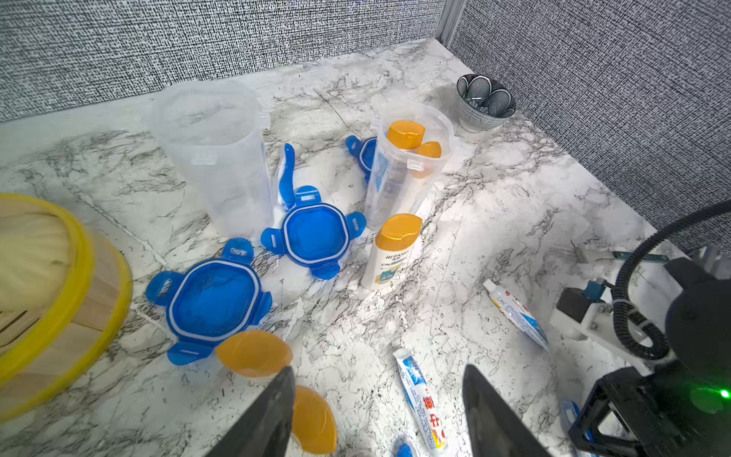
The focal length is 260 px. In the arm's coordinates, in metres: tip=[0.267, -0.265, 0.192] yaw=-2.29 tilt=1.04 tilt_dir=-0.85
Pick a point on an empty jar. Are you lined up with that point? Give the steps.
Empty jar: pixel (214, 158)
Spot straight below the gripper: (333, 392)
Offset right in the image ~ -0.111 m
Offset up in the image ~ 0.138 m
Image right, in the arm's axes = (cos(yaw), sin(yaw)) = (cos(-2.29), sin(-2.29)) = (-0.659, -0.752)
Image up, in the arm's axes = (-sin(yaw), cos(yaw)) = (0.752, -0.659)
Move = offset right * image right + offset up * image up = -0.111 * (-0.659, -0.752) + 0.138 * (0.752, -0.659) = (0.177, -0.007) m
Target = tip + move = (0.267, -0.265) + (0.177, -0.007) = (0.444, -0.272) m
Length of the move = sqrt(0.177**2 + (-0.007)**2) = 0.177 m
Lined up (within 0.02 m)? 0.177 >= 0.02, so no
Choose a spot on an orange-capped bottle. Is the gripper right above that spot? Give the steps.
Orange-capped bottle: pixel (406, 134)
Spot straight below the gripper: (333, 392)
Offset right in the image ~ 0.049 m
Offset up in the image ~ 0.213 m
Image right, in the arm's axes = (cos(yaw), sin(yaw)) = (cos(-2.29), sin(-2.29)) = (-0.659, -0.752)
Image up, in the arm's axes = (-sin(yaw), cos(yaw)) = (0.752, -0.659)
Move = offset right * image right + offset up * image up = 0.049 * (-0.659, -0.752) + 0.213 * (0.752, -0.659) = (0.128, -0.177) m
Target = tip + move = (0.267, -0.265) + (0.128, -0.177) = (0.395, -0.442) m
Length of the move = sqrt(0.128**2 + (-0.177)**2) = 0.218 m
Lined up (within 0.02 m)? 0.218 >= 0.02, so no
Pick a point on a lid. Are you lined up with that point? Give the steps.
Lid: pixel (214, 301)
Spot straight below the gripper: (333, 392)
Offset right in the image ~ -0.128 m
Offset up in the image ~ 0.075 m
Image right, in the arm's axes = (cos(yaw), sin(yaw)) = (cos(-2.29), sin(-2.29)) = (-0.659, -0.752)
Image up, in the arm's axes = (-sin(yaw), cos(yaw)) = (0.752, -0.659)
Move = offset right * image right + offset up * image up = -0.128 * (-0.659, -0.752) + 0.075 * (0.752, -0.659) = (0.141, 0.047) m
Target = tip + move = (0.267, -0.265) + (0.141, 0.047) = (0.408, -0.218) m
Length of the move = sqrt(0.141**2 + 0.047**2) = 0.149 m
Lined up (within 0.02 m)? 0.149 >= 0.02, so no
